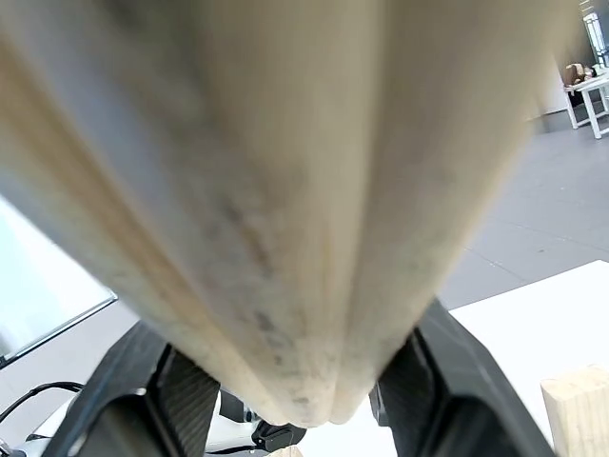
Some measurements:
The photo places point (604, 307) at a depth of 49 centimeters.
